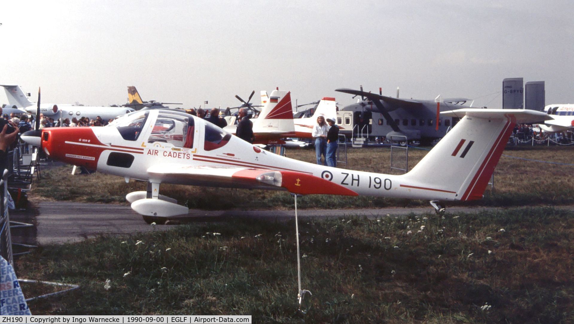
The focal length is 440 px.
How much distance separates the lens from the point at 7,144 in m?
7.45

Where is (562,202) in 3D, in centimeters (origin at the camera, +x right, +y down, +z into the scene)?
(632, 93, 1009)

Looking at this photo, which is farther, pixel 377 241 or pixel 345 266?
pixel 377 241

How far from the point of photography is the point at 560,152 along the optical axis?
918 inches

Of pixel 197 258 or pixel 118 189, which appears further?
pixel 118 189

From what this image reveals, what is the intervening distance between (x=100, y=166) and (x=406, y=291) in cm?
600

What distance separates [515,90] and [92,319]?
3779 centimetres

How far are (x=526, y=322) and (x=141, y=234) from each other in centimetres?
495

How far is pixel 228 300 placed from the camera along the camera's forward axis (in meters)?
4.11

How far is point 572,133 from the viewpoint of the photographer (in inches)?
1321

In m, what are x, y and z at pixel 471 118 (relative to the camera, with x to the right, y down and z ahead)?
(3.15, -0.75, 7.48)

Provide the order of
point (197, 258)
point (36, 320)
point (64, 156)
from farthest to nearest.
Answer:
point (64, 156) > point (197, 258) > point (36, 320)

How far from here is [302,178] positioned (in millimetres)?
5574

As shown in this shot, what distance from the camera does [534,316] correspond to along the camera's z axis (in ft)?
12.8

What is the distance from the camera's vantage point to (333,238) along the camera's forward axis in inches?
251

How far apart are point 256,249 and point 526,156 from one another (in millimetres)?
20302

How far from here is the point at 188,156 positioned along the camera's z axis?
26.7ft

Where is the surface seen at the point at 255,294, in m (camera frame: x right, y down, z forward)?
(-0.30, 1.29, 4.25)

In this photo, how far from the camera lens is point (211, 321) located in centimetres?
363

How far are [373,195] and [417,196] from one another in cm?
78

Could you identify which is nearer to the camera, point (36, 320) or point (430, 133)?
point (36, 320)

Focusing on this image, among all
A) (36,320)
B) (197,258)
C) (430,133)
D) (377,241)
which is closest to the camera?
(36,320)

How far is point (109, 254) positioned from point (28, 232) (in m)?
2.41
